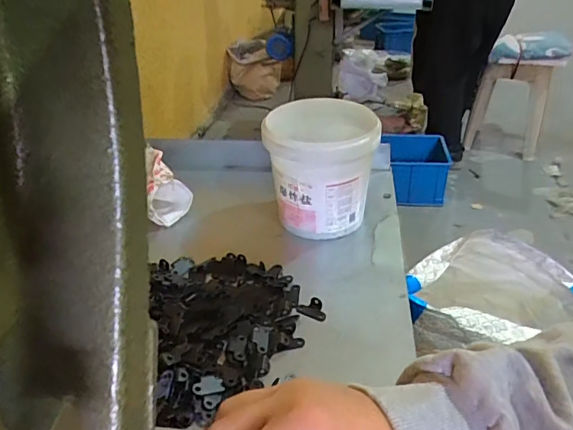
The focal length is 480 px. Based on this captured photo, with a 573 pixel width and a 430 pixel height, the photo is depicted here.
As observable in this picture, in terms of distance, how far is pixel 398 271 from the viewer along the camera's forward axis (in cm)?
48.1

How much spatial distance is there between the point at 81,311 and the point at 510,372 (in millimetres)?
240

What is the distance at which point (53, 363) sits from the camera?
4.73 inches

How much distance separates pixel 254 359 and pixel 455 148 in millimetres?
2240

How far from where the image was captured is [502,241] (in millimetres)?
895

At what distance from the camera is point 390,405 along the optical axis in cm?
25.0

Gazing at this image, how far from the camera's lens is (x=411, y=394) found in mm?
264

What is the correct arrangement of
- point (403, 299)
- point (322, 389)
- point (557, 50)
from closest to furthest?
point (322, 389) → point (403, 299) → point (557, 50)

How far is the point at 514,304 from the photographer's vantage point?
967mm

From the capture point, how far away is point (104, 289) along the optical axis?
0.394ft

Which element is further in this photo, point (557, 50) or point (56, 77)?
point (557, 50)

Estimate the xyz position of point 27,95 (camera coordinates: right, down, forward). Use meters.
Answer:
(-0.062, -0.029, 0.117)

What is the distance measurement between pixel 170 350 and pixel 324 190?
0.215 meters

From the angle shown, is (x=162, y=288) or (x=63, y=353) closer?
(x=63, y=353)

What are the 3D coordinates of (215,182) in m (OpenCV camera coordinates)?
(-0.098, -0.045, 0.663)

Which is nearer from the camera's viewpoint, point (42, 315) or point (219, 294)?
point (42, 315)

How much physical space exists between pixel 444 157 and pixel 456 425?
1907 millimetres

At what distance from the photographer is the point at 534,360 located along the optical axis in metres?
0.287

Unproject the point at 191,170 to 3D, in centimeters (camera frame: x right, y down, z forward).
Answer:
(-13.0, -6.2, 66.2)

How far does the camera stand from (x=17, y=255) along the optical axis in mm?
121

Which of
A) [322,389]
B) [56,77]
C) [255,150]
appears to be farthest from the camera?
[255,150]

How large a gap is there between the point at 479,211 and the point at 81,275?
2082mm

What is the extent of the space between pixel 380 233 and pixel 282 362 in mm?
206
